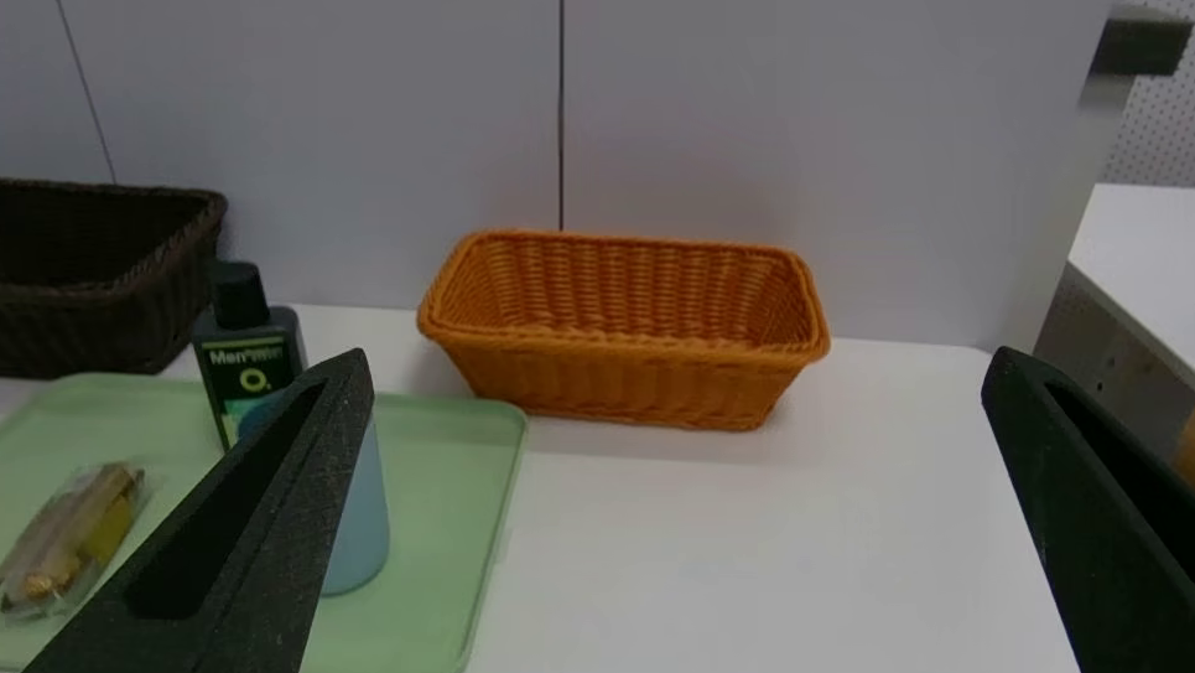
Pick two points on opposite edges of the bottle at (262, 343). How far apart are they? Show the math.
Physical size ~ 6.5 cm
Edges: (199, 362), (300, 333)
Size in the image = sqrt((300 - 199)**2 + (362 - 333)**2) = 105 px
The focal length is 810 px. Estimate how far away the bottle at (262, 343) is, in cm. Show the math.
Depth = focal length * physical size / size in the image = 810 * 6.5 / 105 = 50.1 cm
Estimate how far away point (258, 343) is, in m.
0.51
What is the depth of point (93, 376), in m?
0.63
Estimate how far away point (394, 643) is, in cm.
43.5
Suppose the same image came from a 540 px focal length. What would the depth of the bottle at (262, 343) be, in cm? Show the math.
Depth = focal length * physical size / size in the image = 540 * 6.5 / 105 = 33.4 cm
